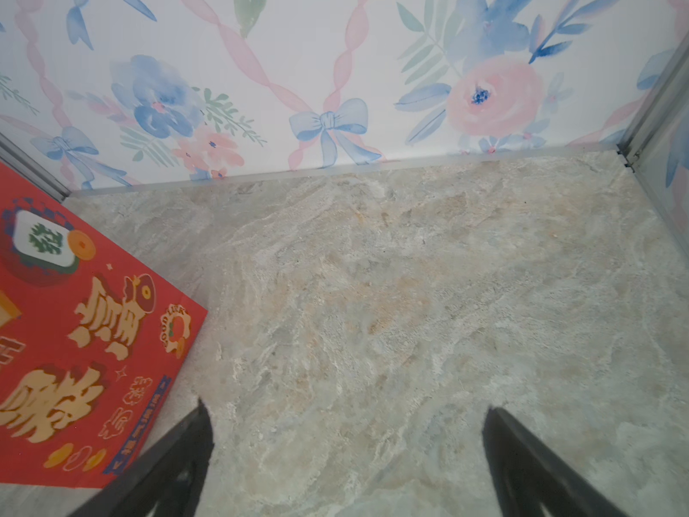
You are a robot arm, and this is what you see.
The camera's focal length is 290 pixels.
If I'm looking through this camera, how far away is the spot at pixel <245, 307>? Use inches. 17.0
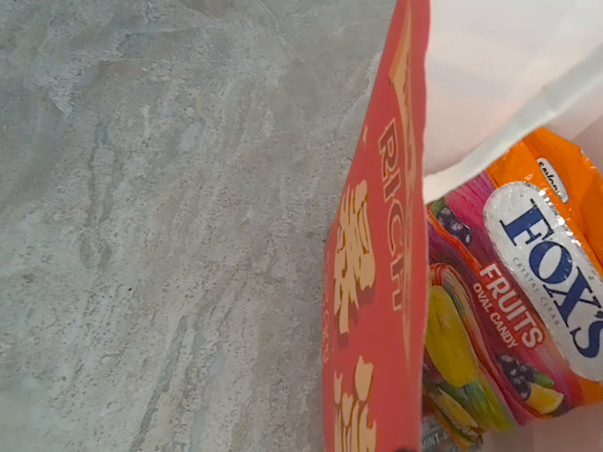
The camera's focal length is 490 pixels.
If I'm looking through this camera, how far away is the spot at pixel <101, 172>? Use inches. 14.8
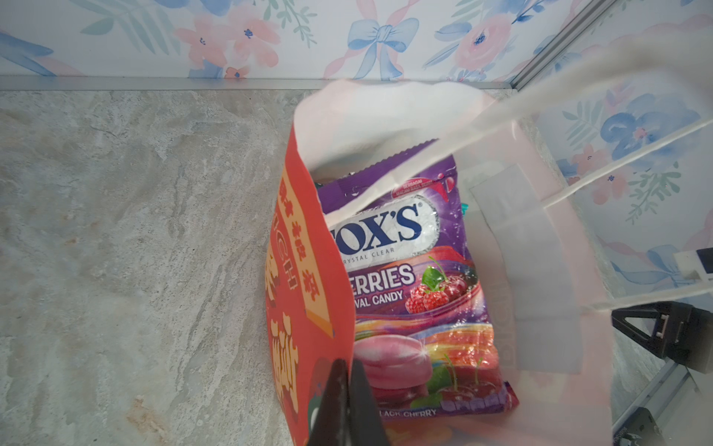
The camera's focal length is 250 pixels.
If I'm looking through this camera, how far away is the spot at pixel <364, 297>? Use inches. 6.3
